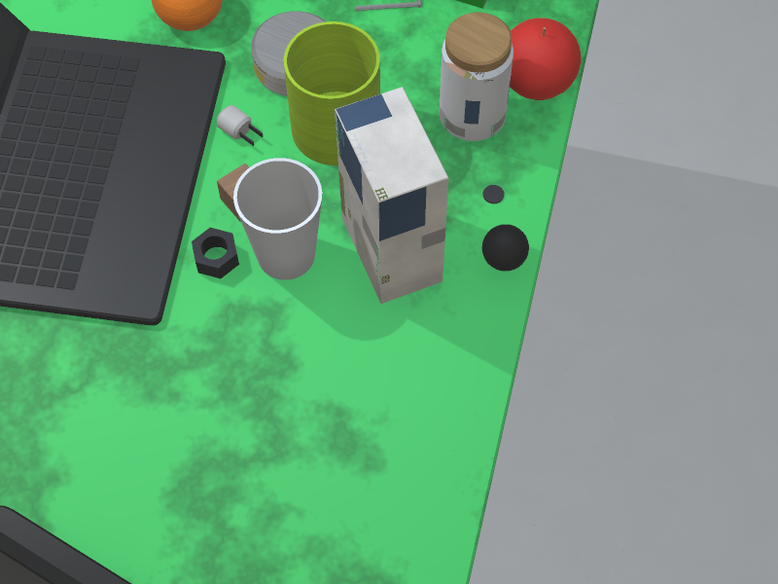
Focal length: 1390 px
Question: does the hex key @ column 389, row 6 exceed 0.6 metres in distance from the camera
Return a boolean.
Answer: True

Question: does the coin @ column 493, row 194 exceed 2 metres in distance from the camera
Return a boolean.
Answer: False

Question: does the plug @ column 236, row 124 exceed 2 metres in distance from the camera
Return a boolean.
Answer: False

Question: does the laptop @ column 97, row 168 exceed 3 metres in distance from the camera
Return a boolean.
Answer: False

